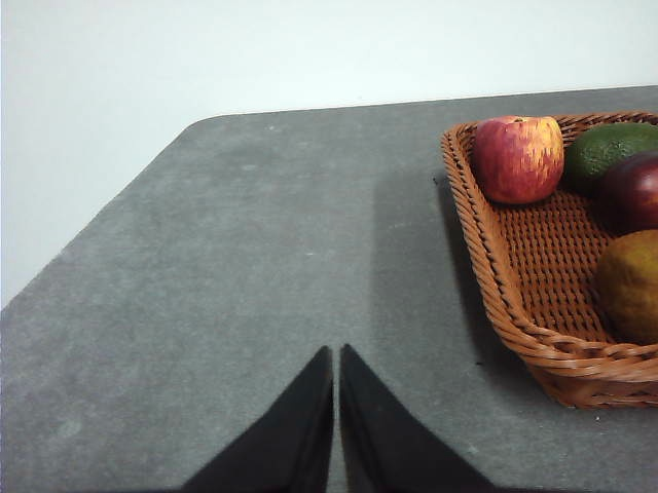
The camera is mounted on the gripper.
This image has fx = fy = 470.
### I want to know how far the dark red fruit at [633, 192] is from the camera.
316 mm

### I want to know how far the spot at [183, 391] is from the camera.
271 mm

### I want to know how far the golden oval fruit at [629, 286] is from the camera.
242 mm

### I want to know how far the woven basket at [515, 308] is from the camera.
213 mm

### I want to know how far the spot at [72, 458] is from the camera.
240 mm

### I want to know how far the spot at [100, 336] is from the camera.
317 mm

